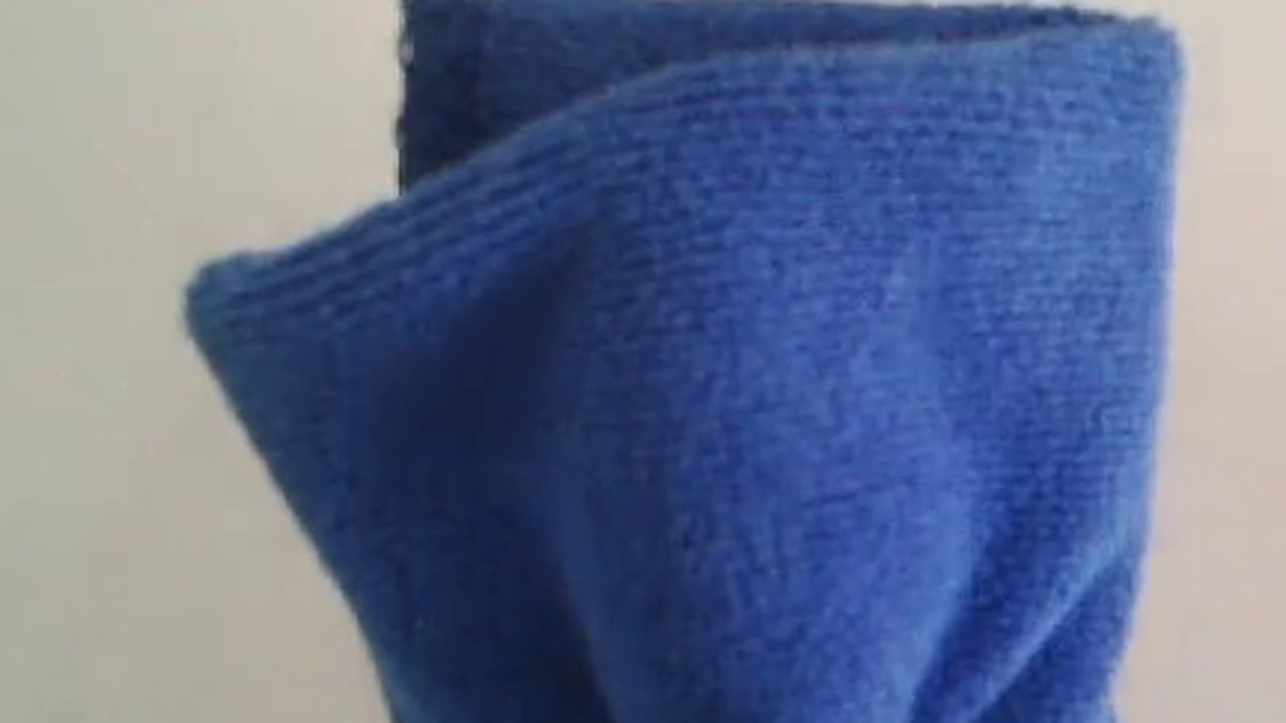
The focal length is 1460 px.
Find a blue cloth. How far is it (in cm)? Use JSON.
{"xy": [707, 435], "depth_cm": 9.7}
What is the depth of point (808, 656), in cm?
9.9
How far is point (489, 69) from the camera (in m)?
0.105
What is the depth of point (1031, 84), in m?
0.102
